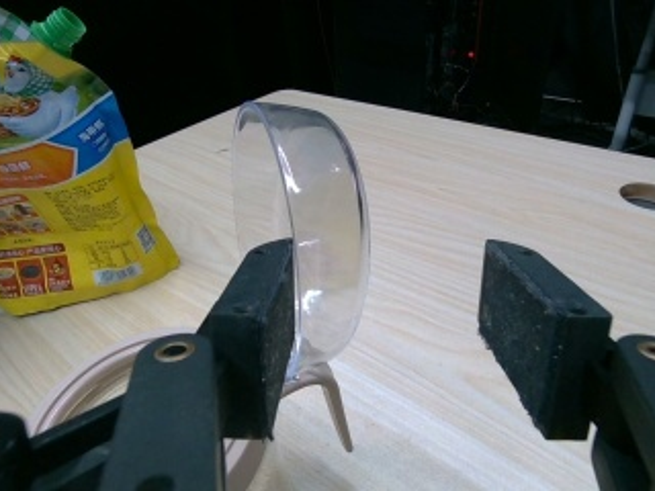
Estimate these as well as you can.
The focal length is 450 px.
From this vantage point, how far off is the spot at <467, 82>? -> 196.2 centimeters
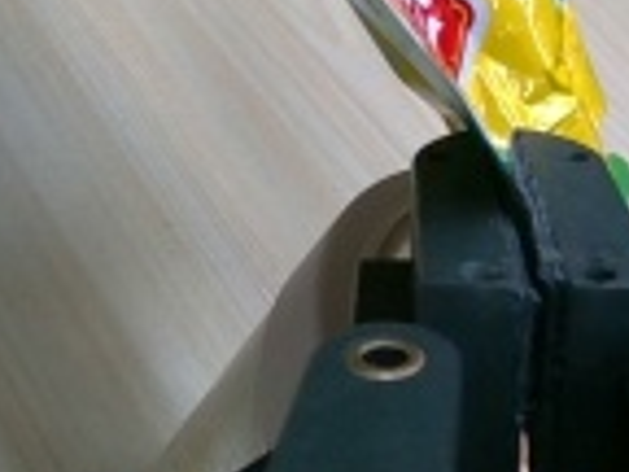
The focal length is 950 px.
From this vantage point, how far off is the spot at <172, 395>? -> 21.6 centimeters
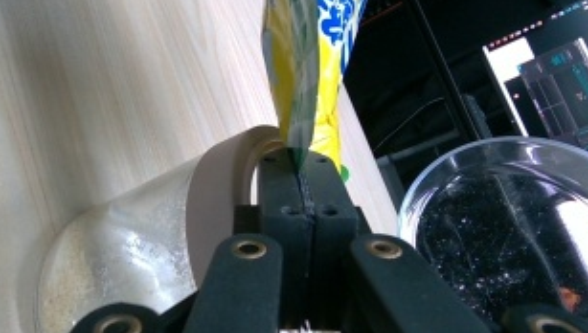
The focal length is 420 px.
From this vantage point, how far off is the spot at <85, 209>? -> 17.5 centimeters
